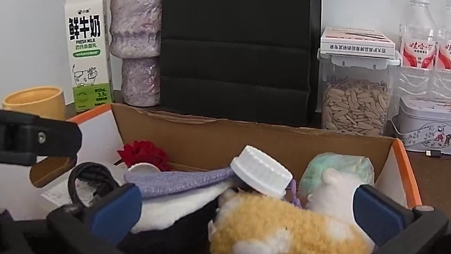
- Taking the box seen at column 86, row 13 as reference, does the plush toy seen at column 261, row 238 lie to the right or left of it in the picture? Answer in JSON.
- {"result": "right"}
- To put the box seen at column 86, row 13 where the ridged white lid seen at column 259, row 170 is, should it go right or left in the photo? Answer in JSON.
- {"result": "right"}
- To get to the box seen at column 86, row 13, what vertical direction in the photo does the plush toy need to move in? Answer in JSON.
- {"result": "up"}
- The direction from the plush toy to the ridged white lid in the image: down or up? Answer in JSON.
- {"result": "up"}
